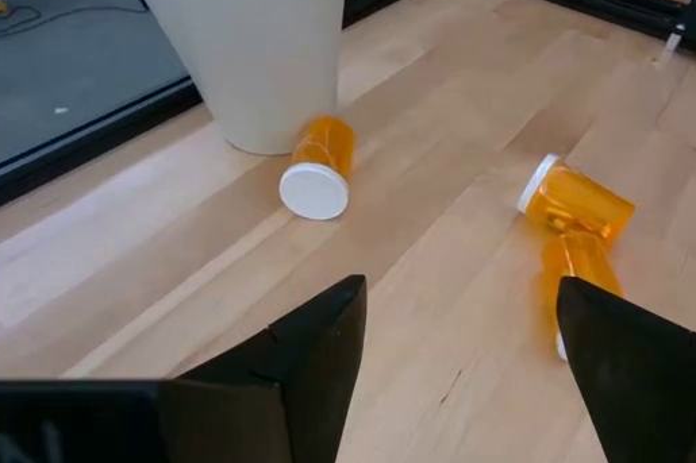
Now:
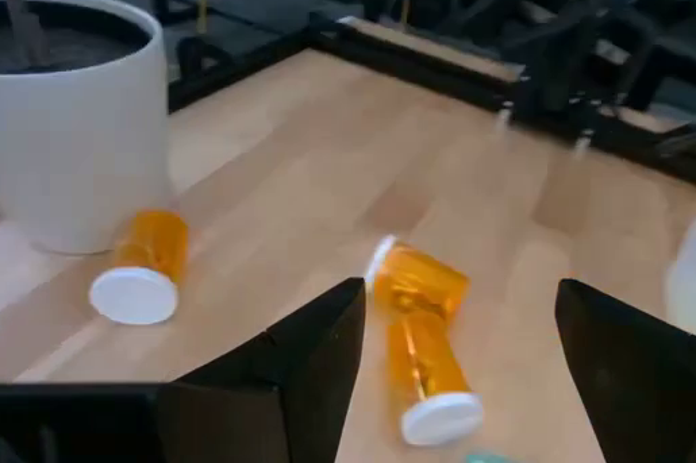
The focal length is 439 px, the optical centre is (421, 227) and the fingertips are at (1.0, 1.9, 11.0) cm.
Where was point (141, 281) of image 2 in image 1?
[322, 177]
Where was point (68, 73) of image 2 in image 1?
out of view
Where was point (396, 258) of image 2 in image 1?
[554, 178]
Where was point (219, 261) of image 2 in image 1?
[383, 167]
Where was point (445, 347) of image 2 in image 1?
[605, 269]
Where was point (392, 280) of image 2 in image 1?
[547, 201]
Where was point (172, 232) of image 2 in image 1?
[342, 139]
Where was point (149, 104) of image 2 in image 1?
[327, 16]
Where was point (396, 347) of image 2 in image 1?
[554, 263]
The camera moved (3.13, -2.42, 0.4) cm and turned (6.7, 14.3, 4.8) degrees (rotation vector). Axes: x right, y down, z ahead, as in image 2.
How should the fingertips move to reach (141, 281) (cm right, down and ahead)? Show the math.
Match in image 1: (322, 177)
Lens distortion: small
Corrected for the turn = (322, 177) rotated by (-6.7, -14.3, -4.8) degrees = (196, 241)
Parallax in x = 196 - 141 = 55 px
Pixels from centre = 196 - 421 = -225 px
Depth = (focal length * move right - pixels from centre * move ahead) / parallax = (439 * 3.13 - (-225) * 0.4) / 55 = (1374.07 - (-90)) / 55 = 1464.07 / 55 = 26.6 cm
Right of the camera ~ -17.2 cm
Down from the camera ~ 3.3 cm
From the fingertips = (right, down, depth) - fingertips = (-17.2, 3.3, 26.6) - (1.0, 1.9, 11.0) = (-18.2, 1.4, 15.6) cm
Between the fingers? no
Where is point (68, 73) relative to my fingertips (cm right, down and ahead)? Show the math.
Match in image 1: out of view, so can't triangulate
Depth ~ 22.0 cm
Right of the camera ~ -18.0 cm
Down from the camera ~ -7.9 cm
From the fingertips = (right, down, depth) - fingertips = (-18.0, -7.9, 22.0) - (1.0, 1.9, 11.0) = (-19.0, -9.8, 11.0) cm
Between the fingers? no
